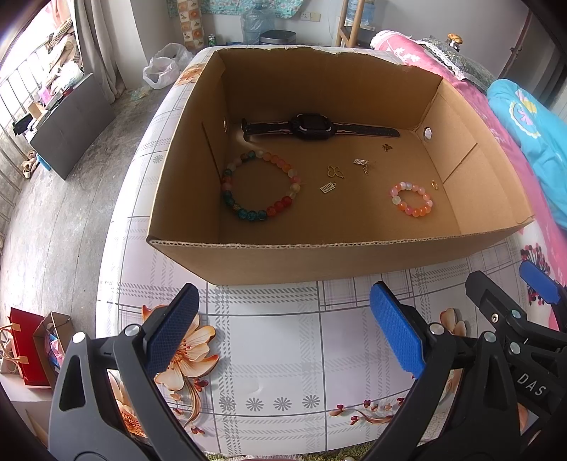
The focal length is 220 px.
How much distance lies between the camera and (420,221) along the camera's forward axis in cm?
21.6

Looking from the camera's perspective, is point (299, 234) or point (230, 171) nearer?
point (299, 234)

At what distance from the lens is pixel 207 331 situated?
0.542 feet

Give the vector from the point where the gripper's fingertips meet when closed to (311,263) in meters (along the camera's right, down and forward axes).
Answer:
(0.014, -0.015, -0.018)

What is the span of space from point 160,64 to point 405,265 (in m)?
1.678

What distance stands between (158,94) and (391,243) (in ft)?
5.231

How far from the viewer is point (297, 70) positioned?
0.201 m

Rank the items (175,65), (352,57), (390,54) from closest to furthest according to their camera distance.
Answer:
1. (352,57)
2. (390,54)
3. (175,65)

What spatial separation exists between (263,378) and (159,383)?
0.102 m

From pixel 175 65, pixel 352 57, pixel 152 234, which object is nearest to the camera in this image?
pixel 152 234

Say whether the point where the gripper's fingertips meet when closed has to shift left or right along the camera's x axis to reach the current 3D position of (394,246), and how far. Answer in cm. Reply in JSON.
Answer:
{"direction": "right", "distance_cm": 5.1}

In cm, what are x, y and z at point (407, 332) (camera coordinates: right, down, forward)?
(4.6, 4.0, 6.5)

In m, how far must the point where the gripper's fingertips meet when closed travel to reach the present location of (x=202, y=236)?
0.071

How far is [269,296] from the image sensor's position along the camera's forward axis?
182 millimetres

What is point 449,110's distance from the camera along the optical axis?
0.644 ft

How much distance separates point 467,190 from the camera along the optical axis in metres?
0.195

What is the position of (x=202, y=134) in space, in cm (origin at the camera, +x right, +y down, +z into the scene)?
(-6.7, -7.3, 15.5)

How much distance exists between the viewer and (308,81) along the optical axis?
215 mm

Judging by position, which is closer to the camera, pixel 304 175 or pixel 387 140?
pixel 304 175

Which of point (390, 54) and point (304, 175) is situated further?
point (390, 54)

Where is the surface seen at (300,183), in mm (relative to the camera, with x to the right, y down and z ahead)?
(16, -44, 227)

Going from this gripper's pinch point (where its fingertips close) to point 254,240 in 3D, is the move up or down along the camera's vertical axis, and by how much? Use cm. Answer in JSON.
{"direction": "up", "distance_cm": 2.1}

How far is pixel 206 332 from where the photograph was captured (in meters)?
0.165

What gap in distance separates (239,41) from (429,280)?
2.095 m

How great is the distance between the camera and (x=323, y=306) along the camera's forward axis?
180 mm

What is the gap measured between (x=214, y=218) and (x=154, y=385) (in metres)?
0.159

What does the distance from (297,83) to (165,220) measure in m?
0.218
